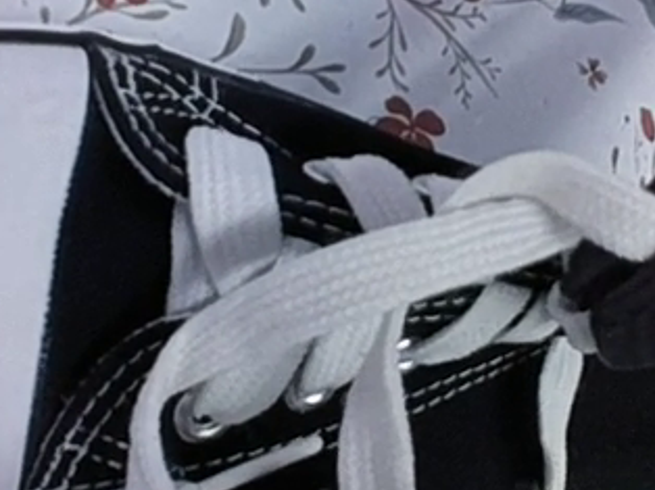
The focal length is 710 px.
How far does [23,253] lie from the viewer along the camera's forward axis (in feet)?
0.280

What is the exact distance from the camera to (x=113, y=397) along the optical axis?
0.293 feet

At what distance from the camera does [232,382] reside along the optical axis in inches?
3.63

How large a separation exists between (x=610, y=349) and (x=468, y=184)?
2.9 centimetres

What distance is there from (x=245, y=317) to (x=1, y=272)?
3.2cm

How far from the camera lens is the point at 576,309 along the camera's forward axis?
0.093 metres

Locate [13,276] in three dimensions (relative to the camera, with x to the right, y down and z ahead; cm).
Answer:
(-4.0, 0.5, 8.5)

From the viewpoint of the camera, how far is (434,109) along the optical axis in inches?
6.60

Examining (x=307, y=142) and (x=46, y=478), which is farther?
(x=307, y=142)

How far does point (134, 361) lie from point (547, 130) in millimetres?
132

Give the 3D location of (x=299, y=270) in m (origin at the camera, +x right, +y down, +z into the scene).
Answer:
(-0.003, 0.003, 0.081)

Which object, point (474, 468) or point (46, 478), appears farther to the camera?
point (474, 468)

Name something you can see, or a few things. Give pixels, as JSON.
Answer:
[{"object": "white laces", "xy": [397, 297]}]

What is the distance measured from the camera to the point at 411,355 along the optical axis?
10.6cm

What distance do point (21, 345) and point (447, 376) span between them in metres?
0.070

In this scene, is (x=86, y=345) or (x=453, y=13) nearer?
(x=86, y=345)

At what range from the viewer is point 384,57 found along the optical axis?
0.164m

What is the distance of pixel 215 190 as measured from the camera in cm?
8.9
